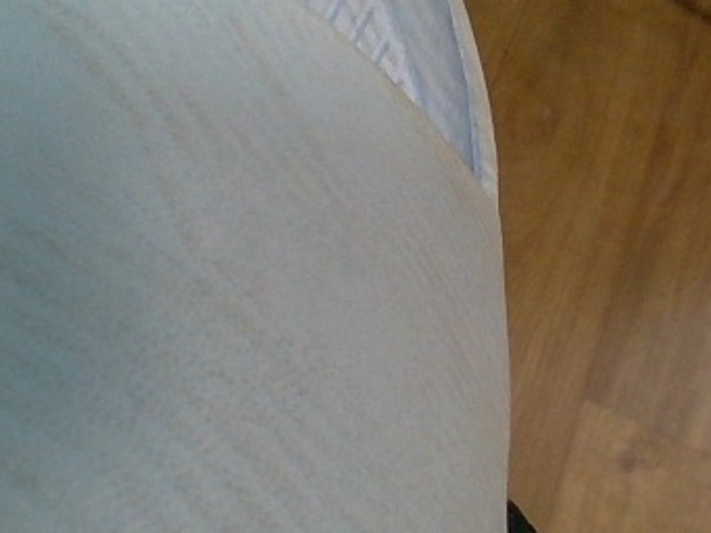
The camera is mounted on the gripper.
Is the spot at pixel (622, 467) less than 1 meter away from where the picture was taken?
yes
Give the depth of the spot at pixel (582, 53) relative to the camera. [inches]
21.1 inches
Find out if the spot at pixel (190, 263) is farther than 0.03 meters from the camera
yes
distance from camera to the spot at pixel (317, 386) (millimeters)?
64 millimeters
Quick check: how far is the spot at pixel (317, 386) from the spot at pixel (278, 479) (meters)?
0.008 meters
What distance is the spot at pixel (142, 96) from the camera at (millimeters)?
68 millimeters
